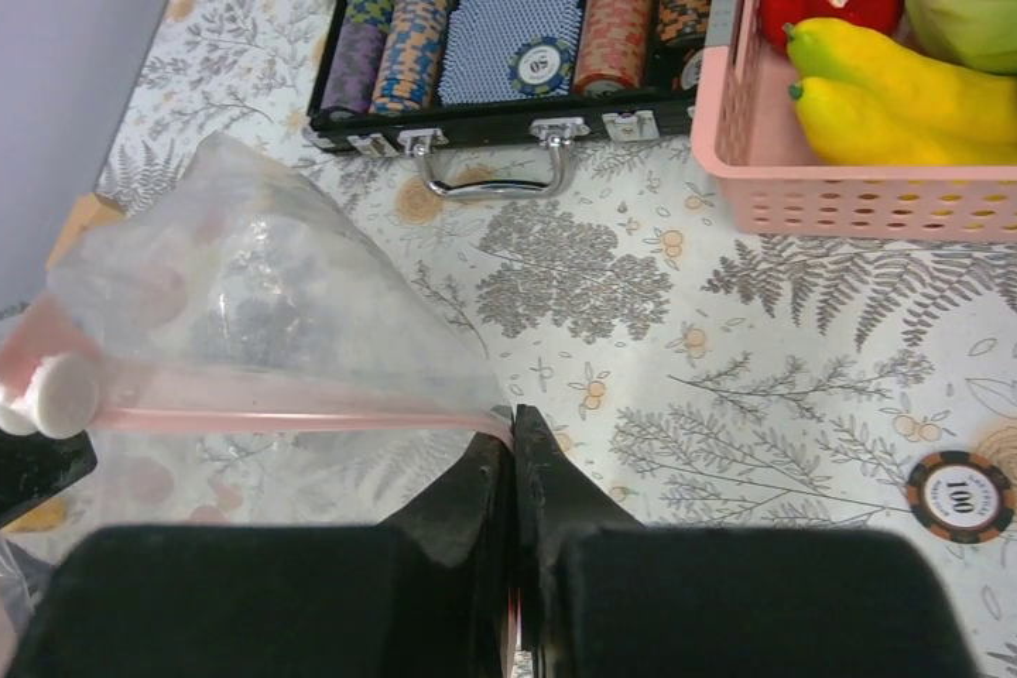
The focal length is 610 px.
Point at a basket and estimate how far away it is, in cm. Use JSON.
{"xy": [793, 197], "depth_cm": 27.4}
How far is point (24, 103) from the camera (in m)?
0.596
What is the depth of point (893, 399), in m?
0.288
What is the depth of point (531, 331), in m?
0.369
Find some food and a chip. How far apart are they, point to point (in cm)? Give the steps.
Food: at (985, 106), depth ≈ 26.6 cm
Chip: at (959, 493), depth ≈ 26.7 cm
Offset across the image ≈ 17.1 cm
Depth offset = 26.7 − 26.6 = 0.1 cm
Total distance = √(offset across the image² + depth offset²) = √(17.1² + 0.1²) = 17.1 cm
